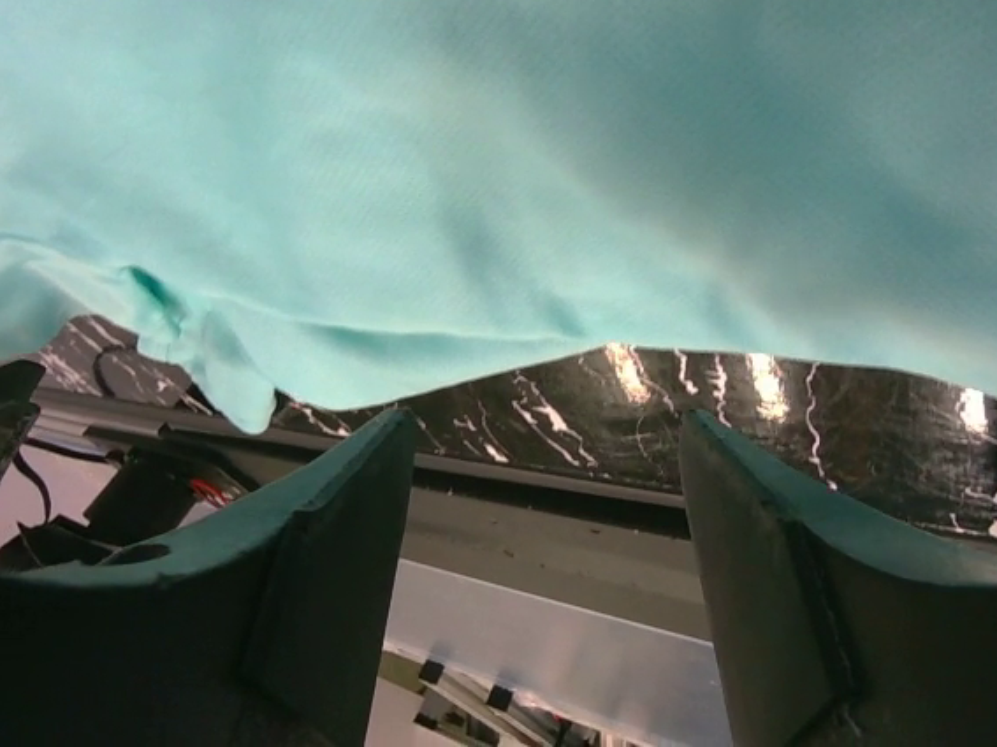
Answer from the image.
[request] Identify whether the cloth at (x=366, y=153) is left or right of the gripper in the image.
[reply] I'd say left.
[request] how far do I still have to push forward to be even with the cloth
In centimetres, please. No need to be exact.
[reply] Around 5 centimeters forward.
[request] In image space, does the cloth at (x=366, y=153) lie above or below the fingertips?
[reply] The cloth at (x=366, y=153) appears above the fingertips in the picture.
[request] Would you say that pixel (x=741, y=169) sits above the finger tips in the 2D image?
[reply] Yes.
